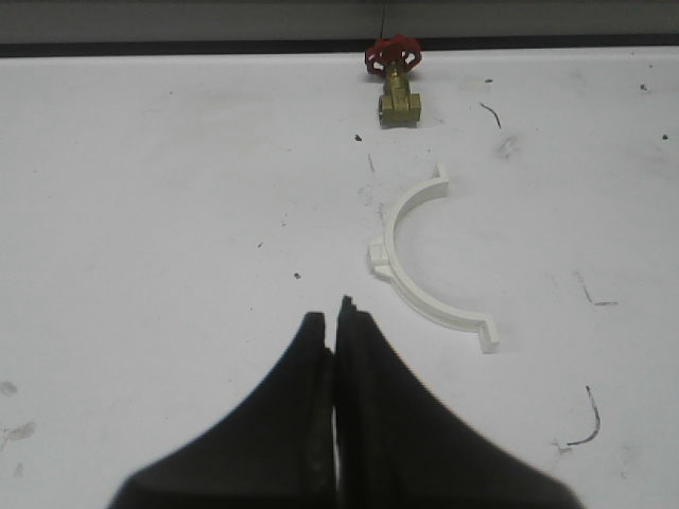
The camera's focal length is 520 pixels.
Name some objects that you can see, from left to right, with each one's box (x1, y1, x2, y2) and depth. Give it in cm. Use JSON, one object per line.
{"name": "brass valve", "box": [365, 34, 421, 125], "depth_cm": 46.4}
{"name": "white curved plastic part", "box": [368, 164, 499, 353], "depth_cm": 37.7}

